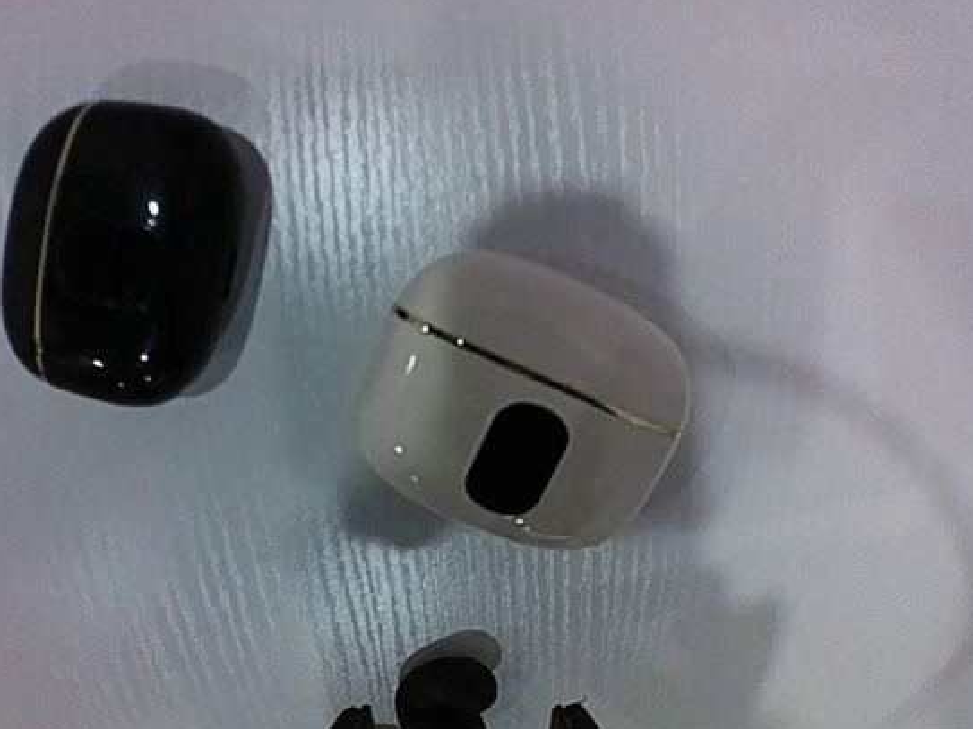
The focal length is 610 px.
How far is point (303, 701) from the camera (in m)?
0.135
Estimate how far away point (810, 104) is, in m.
0.100
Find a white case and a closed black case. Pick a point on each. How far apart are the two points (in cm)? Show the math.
White case: at (524, 400), depth ≈ 9.1 cm
Closed black case: at (129, 251), depth ≈ 8.6 cm
Difference across the image ≈ 6.7 cm
Depth difference = 9.1 − 8.6 = 0.5 cm
Total distance = √(difference across the image² + depth difference²) = √(6.7² + 0.5²) = 6.7 cm
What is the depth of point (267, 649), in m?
0.131
